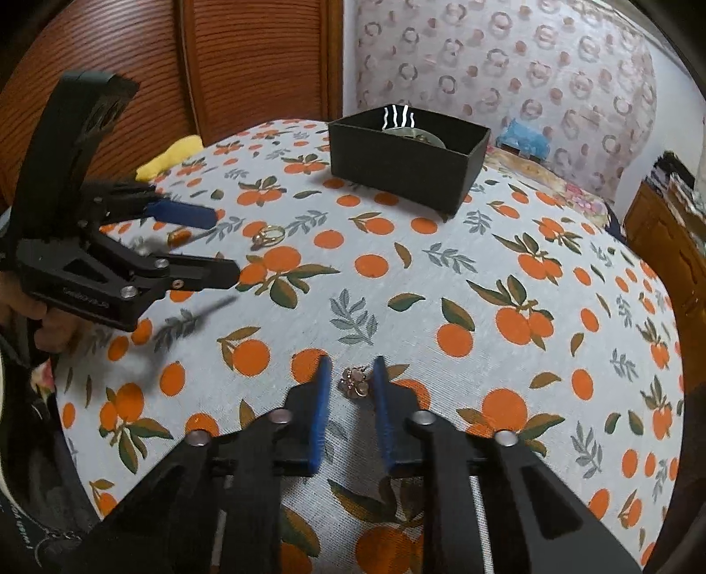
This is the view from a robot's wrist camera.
camera depth of the spot at pixel (164, 393) - 11.9cm
depth at the spot at pixel (540, 122) - 125.2cm
the spot at pixel (206, 424)/the spot at pixel (230, 187) closer to camera - the spot at pixel (206, 424)
